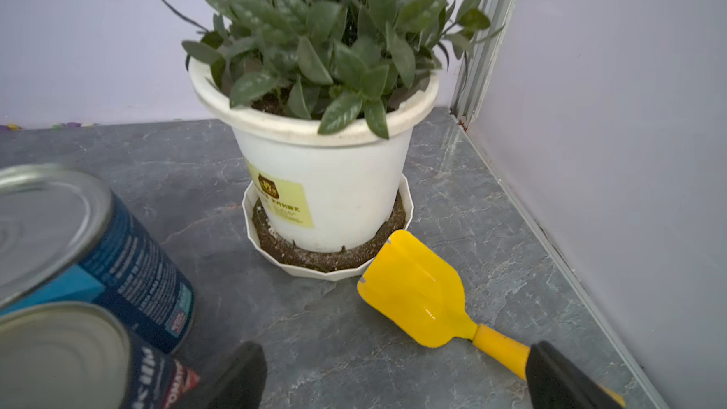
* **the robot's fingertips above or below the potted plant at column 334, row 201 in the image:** below
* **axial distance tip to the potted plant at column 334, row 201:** 0.120 m
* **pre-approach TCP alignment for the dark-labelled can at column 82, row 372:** left 0.114 m and down 0.009 m
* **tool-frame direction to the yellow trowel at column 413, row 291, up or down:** down
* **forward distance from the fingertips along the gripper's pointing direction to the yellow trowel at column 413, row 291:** 0.116 m
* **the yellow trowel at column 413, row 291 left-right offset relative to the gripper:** right 0.016 m
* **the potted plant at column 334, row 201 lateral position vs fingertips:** left 0.045 m
